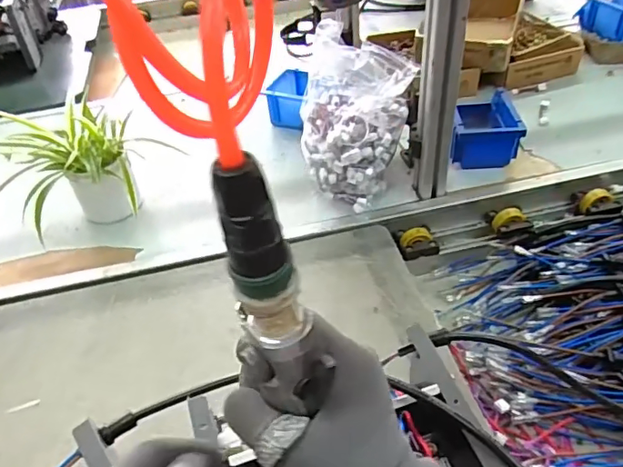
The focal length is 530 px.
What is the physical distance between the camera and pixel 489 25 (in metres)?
1.064

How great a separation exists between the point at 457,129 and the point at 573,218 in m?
0.227

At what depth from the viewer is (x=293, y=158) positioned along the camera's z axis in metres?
0.886

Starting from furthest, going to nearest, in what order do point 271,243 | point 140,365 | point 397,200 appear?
point 397,200 > point 140,365 > point 271,243

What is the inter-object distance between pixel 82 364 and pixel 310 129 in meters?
0.445

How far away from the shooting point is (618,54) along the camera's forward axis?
1.048 meters

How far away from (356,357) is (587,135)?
779mm

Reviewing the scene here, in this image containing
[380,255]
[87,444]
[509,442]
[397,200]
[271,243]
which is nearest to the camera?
[271,243]

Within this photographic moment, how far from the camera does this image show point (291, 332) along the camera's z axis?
0.241 metres

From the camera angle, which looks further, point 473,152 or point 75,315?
point 473,152

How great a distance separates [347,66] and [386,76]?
66 mm

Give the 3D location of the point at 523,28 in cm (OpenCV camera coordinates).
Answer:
(44.2, -42.7, 109.5)

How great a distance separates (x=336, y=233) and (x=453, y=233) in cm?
19.7

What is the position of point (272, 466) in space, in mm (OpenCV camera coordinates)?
(-19, 116, 260)

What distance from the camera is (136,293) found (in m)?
0.704

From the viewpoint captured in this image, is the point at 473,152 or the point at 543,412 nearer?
the point at 543,412

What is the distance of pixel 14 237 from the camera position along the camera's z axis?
762 mm

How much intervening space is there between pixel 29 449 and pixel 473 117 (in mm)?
819

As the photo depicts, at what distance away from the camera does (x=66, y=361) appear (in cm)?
64.1

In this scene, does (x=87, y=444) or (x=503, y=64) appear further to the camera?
(x=503, y=64)

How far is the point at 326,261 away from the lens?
2.360 feet

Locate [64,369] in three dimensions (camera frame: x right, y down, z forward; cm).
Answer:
(-29.8, 16.4, 63.4)

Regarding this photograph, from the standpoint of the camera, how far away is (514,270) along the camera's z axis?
0.751m
